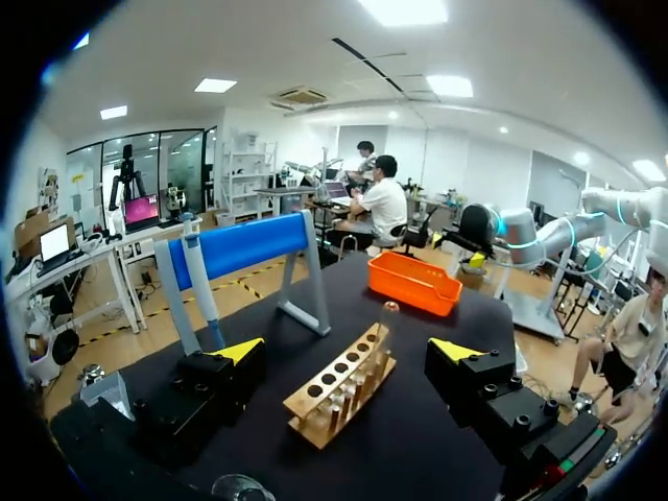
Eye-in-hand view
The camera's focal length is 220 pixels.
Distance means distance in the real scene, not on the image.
1. How far is point (440, 314) from point (260, 287)?
1.83m.
2. how far between point (445, 99) and point (261, 171)
4.02m.
3. How far is point (261, 171) from where the picture was taken?
4.46m.
